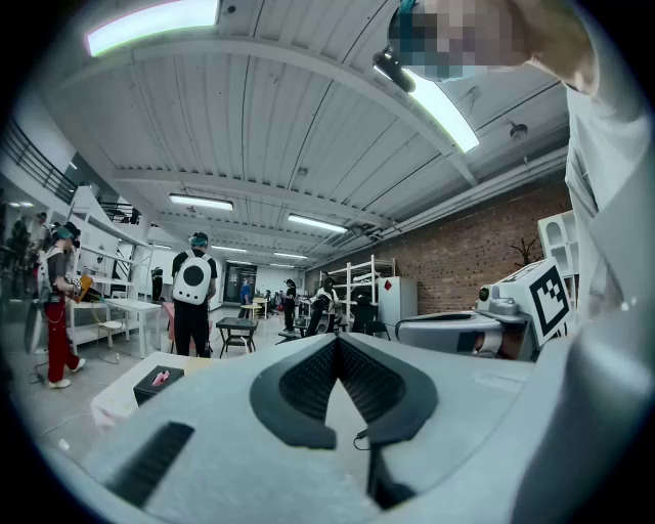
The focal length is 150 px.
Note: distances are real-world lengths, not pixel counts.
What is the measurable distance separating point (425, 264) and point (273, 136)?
3.179 m

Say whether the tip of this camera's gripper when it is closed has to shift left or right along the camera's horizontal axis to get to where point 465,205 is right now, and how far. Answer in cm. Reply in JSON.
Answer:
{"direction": "right", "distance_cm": 207.4}

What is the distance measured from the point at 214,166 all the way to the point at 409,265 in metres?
3.945

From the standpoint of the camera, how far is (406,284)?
8.544 ft

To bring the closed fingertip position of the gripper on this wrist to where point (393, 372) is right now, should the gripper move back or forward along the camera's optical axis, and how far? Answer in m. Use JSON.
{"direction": "back", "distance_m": 0.052}

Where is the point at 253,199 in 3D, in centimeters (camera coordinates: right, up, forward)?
(-153.6, 122.4, 278.6)

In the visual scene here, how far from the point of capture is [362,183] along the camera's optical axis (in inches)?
92.68

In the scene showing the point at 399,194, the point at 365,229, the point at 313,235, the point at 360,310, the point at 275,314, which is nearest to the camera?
the point at 399,194

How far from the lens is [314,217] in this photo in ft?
11.503

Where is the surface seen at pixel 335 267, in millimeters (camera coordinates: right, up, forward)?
(168, -261, 5573)

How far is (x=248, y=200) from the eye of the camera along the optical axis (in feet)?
9.091

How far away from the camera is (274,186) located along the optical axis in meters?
2.409

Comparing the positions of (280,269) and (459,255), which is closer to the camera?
(459,255)

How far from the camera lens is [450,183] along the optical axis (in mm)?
2034

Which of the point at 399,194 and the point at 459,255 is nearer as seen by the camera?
the point at 459,255

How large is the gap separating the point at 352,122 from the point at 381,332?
3150 millimetres

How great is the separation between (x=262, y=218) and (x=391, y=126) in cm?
332.4

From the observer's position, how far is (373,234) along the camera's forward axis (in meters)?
3.548

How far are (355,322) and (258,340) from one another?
2.252 metres

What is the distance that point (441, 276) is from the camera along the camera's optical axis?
2.378 m

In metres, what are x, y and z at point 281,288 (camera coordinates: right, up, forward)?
(-1.876, -1.073, 5.794)

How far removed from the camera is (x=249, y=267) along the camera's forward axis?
19.317ft

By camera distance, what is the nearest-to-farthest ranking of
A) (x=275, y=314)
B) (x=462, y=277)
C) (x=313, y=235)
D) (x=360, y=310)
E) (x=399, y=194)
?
(x=462, y=277) < (x=399, y=194) < (x=360, y=310) < (x=313, y=235) < (x=275, y=314)

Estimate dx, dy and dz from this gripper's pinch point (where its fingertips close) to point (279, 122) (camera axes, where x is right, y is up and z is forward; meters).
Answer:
(-0.562, 1.570, 1.211)

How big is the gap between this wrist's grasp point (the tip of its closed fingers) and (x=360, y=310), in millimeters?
3140

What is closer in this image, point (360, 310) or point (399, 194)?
point (399, 194)

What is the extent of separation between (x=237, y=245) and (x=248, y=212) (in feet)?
8.414
